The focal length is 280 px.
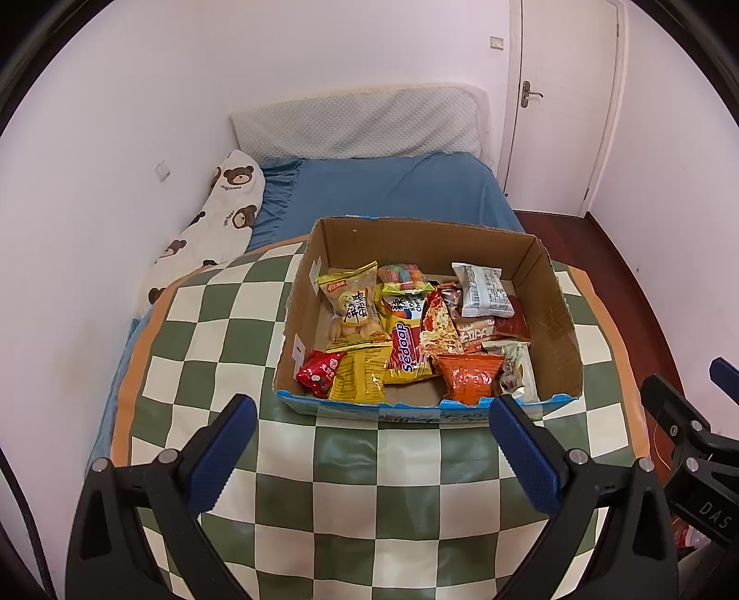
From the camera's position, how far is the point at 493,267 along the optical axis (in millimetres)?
434

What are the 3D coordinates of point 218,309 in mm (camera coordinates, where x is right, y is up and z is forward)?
(-256, 3, 428)

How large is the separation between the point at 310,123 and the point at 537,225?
173.1 cm

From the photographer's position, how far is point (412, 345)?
0.36 meters

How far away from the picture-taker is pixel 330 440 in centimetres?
33.0

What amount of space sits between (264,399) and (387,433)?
168mm

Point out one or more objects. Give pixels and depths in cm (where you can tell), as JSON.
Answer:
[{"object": "green-and-cream checkered cloth", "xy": [370, 485], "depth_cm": 30.3}, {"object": "small red packet", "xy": [319, 373], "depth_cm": 33.4}, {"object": "white door", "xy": [564, 102]}, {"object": "cardboard box", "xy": [552, 319], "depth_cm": 33.5}, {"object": "yellow biscuit bag", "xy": [354, 303], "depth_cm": 36.2}, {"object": "blue sheet", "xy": [397, 185], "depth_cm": 131.5}]

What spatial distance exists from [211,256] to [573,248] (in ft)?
7.33

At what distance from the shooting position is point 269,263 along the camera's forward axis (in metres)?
0.49

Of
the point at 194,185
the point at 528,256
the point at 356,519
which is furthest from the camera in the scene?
the point at 194,185

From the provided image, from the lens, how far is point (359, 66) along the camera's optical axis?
122.0cm

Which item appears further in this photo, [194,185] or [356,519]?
[194,185]

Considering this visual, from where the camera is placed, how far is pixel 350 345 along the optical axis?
36.8 centimetres

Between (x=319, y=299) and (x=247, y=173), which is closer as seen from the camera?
(x=319, y=299)

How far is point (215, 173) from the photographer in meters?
1.26

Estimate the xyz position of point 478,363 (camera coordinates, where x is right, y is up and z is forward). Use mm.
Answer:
(131, -65, 326)

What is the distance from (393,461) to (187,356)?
0.35 meters

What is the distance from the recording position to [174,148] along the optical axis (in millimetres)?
927
